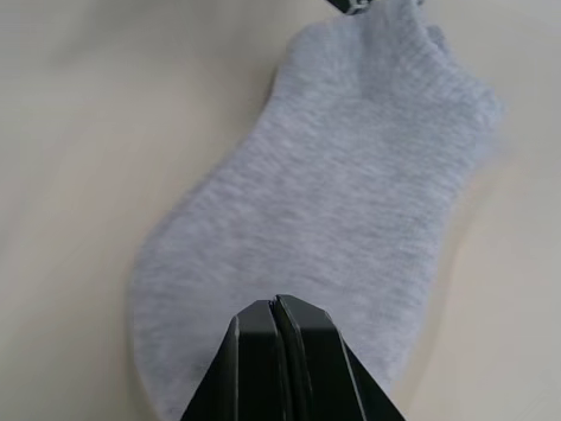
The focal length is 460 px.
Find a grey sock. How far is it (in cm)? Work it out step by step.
Location: (325, 212)
Opposite edges: (227, 160), (425, 304)
Apparent size = √((425 - 227)² + (304 - 160)²) = 245 px
Real size ≈ 7.5 cm
Distance from the camera = focal length · real size / apparent size = 460 · 7.5 / 245 = 14.1 cm
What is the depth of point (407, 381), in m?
0.121
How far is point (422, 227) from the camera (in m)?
0.141
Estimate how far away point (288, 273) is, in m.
0.131
